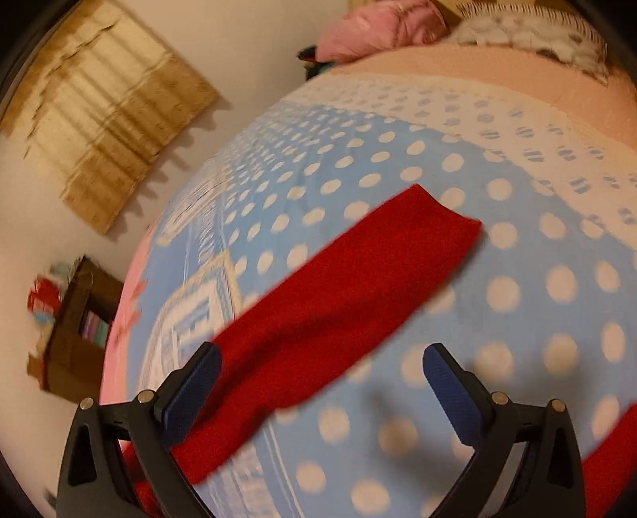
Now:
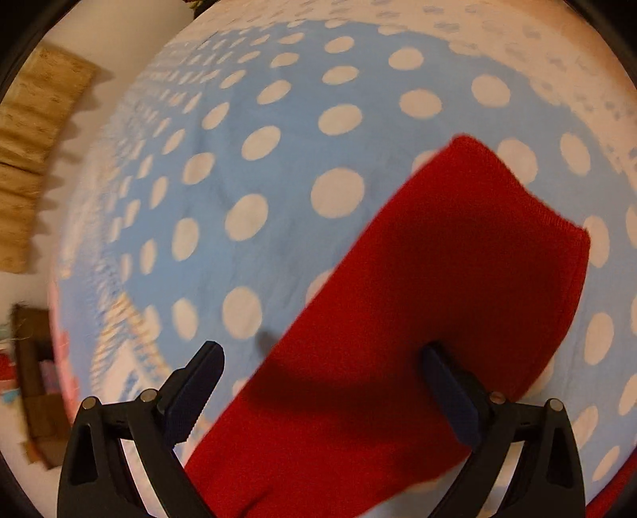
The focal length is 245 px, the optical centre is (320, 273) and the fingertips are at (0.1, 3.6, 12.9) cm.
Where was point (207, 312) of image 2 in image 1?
[278, 257]
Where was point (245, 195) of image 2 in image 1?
[316, 207]
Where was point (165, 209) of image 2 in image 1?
[272, 209]
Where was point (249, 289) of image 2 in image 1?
[304, 246]
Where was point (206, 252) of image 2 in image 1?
[289, 230]
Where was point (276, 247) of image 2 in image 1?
[322, 229]
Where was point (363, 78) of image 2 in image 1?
[389, 159]
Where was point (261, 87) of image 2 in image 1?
[338, 158]
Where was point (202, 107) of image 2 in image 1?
[305, 161]
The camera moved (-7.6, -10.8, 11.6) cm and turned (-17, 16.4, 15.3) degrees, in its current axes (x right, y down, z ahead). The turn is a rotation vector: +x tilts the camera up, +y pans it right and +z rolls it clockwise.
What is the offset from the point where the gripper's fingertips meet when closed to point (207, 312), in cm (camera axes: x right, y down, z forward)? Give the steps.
In image 1: (278, 257)
Lens distortion: small
With the camera's turn undone = (278, 257) rotated by (17, -16.4, -15.3) degrees = (181, 199)
Disparity in y = 199 − 312 = -113 px
Pixels from centre = 199 − 273 = -74 px
Depth = (focal length × move down − pixels from centre × move ahead) ÷ disparity = (245 × (-10.8) − (-74) × 11.6) ÷ (-113) = (-2646 − (-858.4)) ÷ (-113) = -1787.6 ÷ (-113) = 15.8 cm
Right of the camera ≈ -8.0 cm
Down from the camera ≈ 2.7 cm
Offset = (right, down, depth) − fingertips = (-8.0, 2.7, 15.8) − (0.1, 3.6, 12.9) = (-8.1, -0.9, 2.9) cm
Between the fingers? no
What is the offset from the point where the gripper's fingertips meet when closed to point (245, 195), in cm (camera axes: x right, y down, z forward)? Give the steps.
In image 1: (316, 207)
Lens distortion: small
With the camera's turn undone = (316, 207) rotated by (17, -16.4, -15.3) degrees = (205, 127)
Disparity in y = 127 − 195 = -68 px
Pixels from centre = 127 − 273 = -146 px
Depth = (focal length × move down − pixels from centre × move ahead) ÷ disparity = (245 × (-10.8) − (-146) × 11.6) ÷ (-68) = (-2646 − (-1693.6)) ÷ (-68) = -952.4 ÷ (-68) = 14.0 cm
Right of the camera ≈ -4.6 cm
Down from the camera ≈ -4.9 cm
Offset = (right, down, depth) − fingertips = (-4.6, -4.9, 14.0) − (0.1, 3.6, 12.9) = (-4.7, -8.5, 1.1) cm
Between the fingers? no
